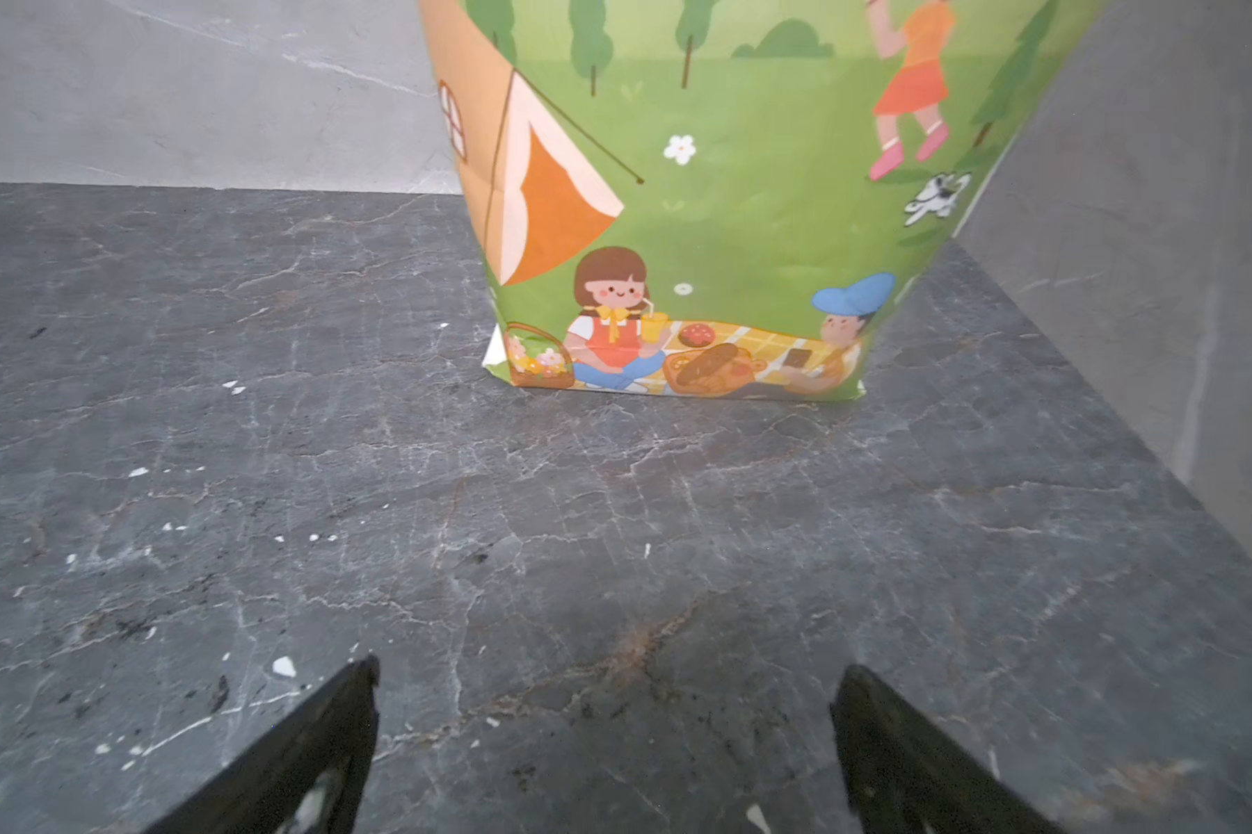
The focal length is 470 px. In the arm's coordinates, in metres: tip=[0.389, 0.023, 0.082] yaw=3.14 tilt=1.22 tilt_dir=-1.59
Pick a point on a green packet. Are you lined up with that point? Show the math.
Green packet: at (727, 166)
Spot straight below the gripper: (594, 756)
Gap right in the image ≈ 0.037 m
Gap up in the image ≈ 0.122 m
Image right, in the arm's axes = (cos(yaw), sin(yaw)) = (cos(3.14), sin(3.14)) = (-1.000, 0.002)
Image up, in the arm's axes = (-sin(yaw), cos(yaw)) = (-0.002, -1.000)
Move = gap right × image right + gap up × image up = 0.037 × (-1.000, 0.002) + 0.122 × (-0.002, -1.000) = (-0.037, -0.122) m
Goal = tip + move = (0.389, 0.023) + (-0.037, -0.122) = (0.352, -0.099) m
Length of the move = √((-0.037)² + (-0.122)²) = 0.127 m
Lined up (within 0.02 m)? 0.127 ≥ 0.02, so no
